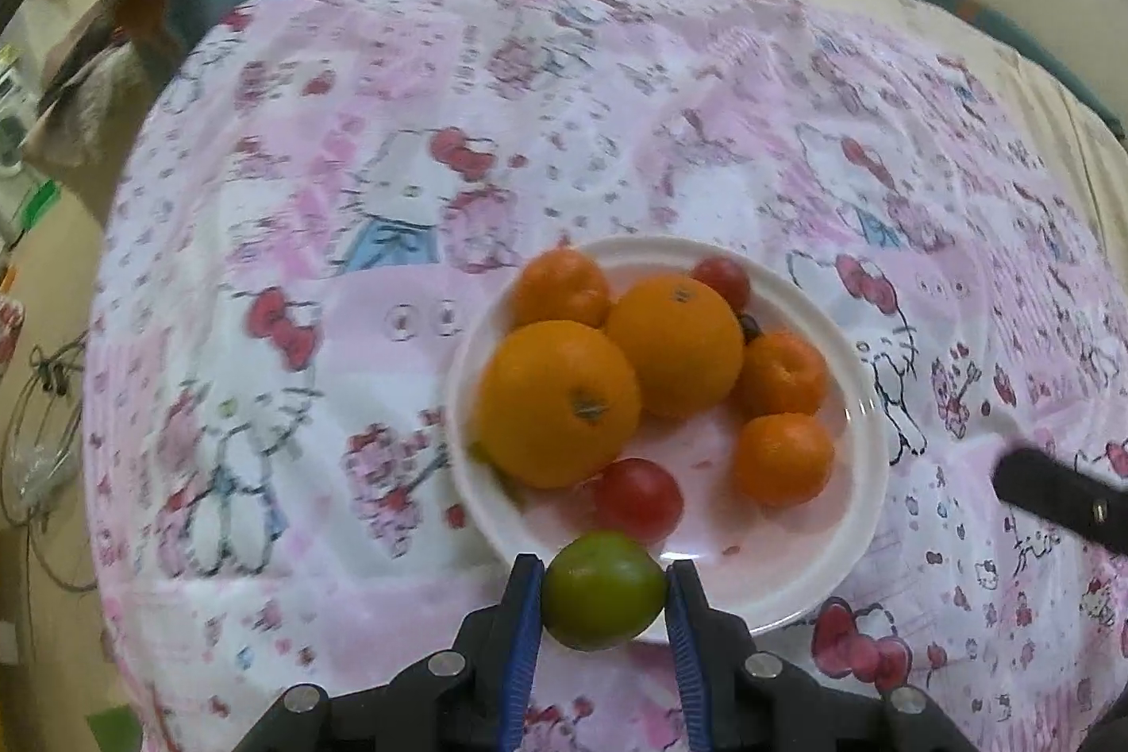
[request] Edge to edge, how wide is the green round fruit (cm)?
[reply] 3.2
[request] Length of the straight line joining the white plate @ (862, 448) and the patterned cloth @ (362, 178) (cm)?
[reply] 31.4
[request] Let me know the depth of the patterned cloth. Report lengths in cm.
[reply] 23.6
